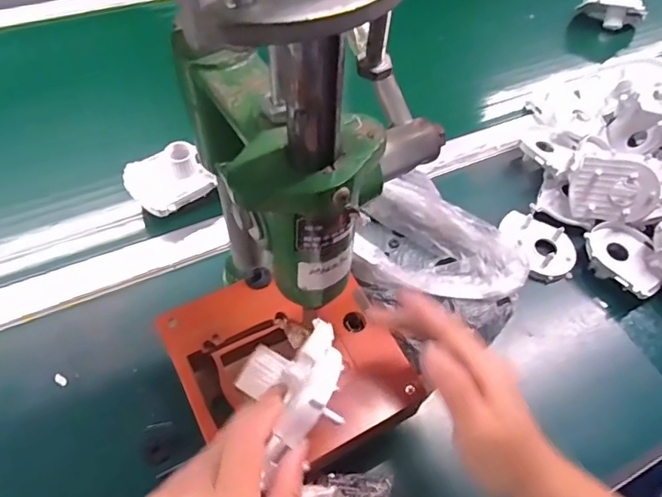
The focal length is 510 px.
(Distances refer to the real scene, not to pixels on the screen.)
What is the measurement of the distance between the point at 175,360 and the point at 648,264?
0.45m

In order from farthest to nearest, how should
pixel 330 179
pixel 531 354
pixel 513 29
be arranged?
pixel 513 29 > pixel 531 354 > pixel 330 179

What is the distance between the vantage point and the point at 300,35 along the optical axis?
0.522 feet

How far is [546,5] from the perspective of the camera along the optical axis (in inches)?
31.12

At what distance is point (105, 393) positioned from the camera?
42.8 cm

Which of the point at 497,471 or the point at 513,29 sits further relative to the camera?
the point at 513,29

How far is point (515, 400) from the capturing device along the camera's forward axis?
0.29 meters

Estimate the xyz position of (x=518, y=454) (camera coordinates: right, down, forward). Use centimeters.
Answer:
(10.7, 11.7, 27.9)

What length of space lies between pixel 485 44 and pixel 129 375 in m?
0.76

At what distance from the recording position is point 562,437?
417mm

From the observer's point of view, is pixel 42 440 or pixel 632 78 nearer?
pixel 42 440

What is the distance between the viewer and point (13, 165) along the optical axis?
1.22m

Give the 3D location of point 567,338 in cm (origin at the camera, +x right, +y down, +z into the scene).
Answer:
(22.2, 8.4, 46.1)

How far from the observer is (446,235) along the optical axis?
50.6 centimetres

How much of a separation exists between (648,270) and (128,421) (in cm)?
49.7

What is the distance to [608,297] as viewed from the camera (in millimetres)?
500

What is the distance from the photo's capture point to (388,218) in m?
0.52

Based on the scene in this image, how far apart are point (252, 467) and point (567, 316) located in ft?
1.21

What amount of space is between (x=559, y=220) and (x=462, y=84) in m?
0.46

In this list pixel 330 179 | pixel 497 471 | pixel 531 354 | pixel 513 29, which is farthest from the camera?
pixel 513 29

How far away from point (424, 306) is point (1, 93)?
119.3 cm

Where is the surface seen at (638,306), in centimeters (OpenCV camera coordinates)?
(31.3, 5.9, 49.6)

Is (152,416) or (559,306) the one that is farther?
(559,306)
